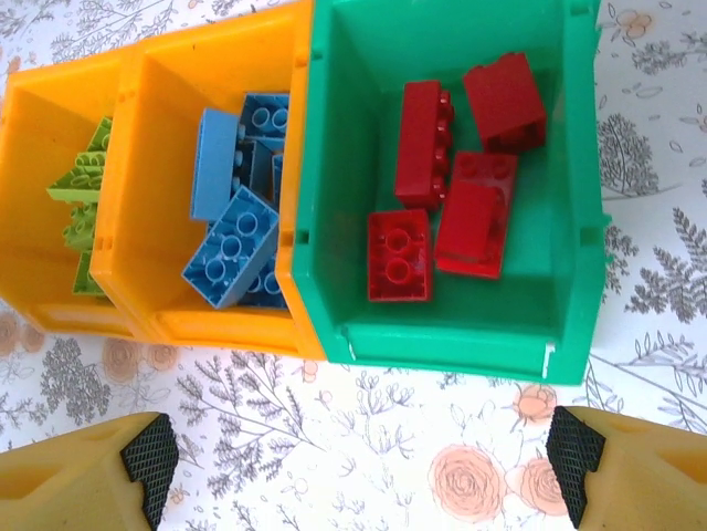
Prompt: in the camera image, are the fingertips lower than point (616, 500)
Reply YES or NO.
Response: NO.

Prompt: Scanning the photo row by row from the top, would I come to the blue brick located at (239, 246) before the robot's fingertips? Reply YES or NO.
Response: YES.

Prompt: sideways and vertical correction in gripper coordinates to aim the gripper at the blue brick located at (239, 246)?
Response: The sideways and vertical offset from the gripper's axis to the blue brick located at (239, 246) is 6.7 cm to the left and 2.3 cm down.

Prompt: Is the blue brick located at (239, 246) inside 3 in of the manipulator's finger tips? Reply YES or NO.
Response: NO

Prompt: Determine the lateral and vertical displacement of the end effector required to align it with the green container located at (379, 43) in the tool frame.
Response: Shift 1.2 cm to the right and 8.2 cm up.

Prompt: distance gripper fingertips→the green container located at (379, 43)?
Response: Looks like 20.4 cm.

